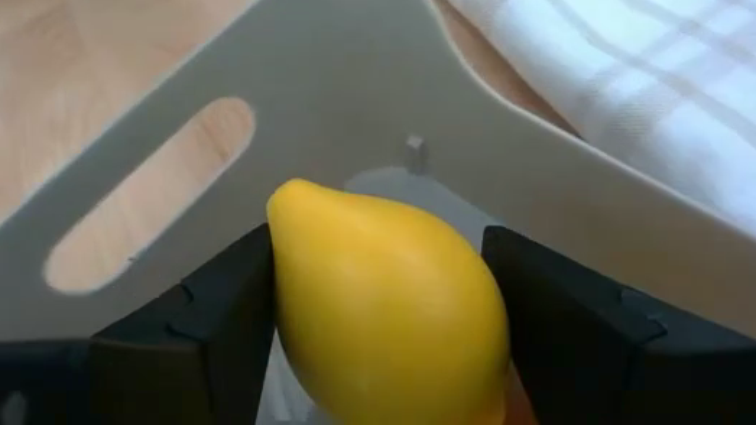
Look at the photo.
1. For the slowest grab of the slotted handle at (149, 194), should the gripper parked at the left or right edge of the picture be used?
Right
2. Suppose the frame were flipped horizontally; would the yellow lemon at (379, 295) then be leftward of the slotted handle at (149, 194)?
Yes
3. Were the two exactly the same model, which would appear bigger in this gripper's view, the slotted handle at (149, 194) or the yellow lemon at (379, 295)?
The yellow lemon
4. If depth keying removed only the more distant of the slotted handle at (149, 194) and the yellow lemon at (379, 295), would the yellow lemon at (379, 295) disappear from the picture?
No
